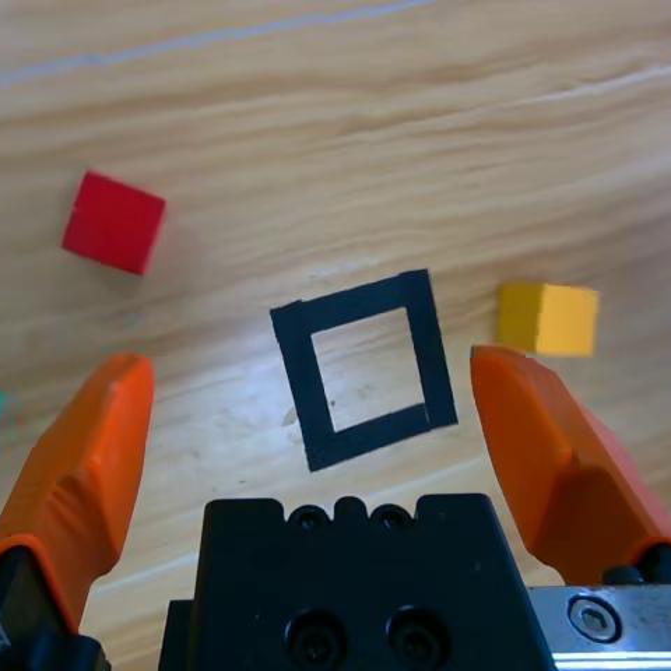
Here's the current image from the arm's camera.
<question>Determine whether the yellow cube at x=547, y=318 is wider than 0.06 metres.</question>
<answer>no</answer>
<question>What's the range from the camera to the yellow cube at x=547, y=318 in meters?</question>
<answer>0.317 metres</answer>
<question>Can you estimate how wide the red cube at x=113, y=221 actually is in meters?</question>
<answer>0.041 metres</answer>
<question>What's the range from the camera to the red cube at x=113, y=221 in meters?</question>
<answer>0.262 metres</answer>
